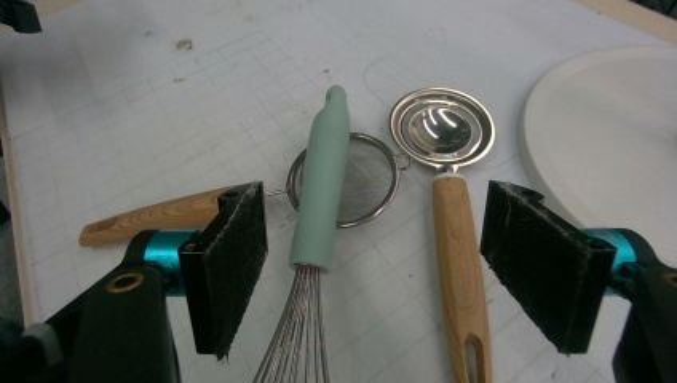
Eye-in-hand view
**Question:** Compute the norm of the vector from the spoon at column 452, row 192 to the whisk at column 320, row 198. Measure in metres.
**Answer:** 0.080 m.

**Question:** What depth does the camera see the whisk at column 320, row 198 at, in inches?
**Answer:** 7.1 in.

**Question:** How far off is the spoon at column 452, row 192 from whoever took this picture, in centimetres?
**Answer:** 20.3 cm.

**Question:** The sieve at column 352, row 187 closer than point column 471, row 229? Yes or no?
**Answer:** No.

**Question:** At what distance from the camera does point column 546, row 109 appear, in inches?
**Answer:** 9.5 in.

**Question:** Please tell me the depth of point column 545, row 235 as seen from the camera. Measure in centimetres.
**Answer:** 7.7 cm.

